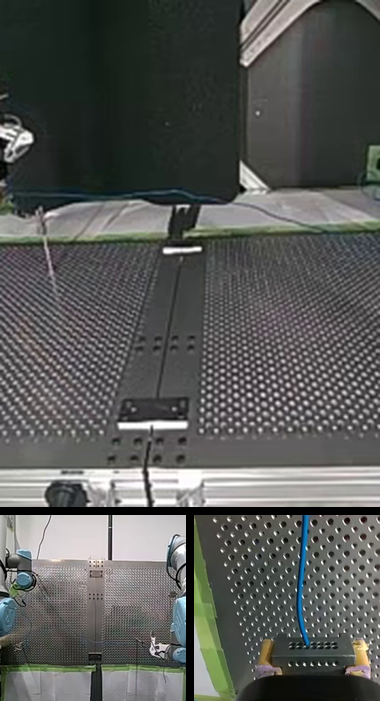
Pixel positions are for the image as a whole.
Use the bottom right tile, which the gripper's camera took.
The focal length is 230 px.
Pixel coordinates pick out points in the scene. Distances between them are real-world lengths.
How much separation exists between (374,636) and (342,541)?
15.2 cm

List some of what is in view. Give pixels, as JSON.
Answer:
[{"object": "black connector block", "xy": [312, 655]}, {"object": "blue cable", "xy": [301, 581]}]

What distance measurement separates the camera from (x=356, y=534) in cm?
28.4

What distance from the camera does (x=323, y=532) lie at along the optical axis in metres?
0.295

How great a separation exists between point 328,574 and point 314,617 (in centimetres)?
7.3

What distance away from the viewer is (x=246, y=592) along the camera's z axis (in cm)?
35.9

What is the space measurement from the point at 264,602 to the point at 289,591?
4.4cm

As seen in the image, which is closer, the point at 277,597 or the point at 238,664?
the point at 277,597

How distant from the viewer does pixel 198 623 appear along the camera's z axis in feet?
1.344

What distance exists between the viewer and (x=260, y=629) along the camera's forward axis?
388 mm

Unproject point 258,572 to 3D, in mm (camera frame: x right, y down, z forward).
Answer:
(-40, -50, 340)

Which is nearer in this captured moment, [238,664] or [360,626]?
[360,626]

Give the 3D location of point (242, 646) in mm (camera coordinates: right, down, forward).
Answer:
(-76, 66, 412)

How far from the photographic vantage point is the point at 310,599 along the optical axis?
339mm

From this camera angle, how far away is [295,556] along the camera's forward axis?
0.316 metres

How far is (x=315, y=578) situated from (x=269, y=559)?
69mm

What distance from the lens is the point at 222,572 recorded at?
1.160 ft
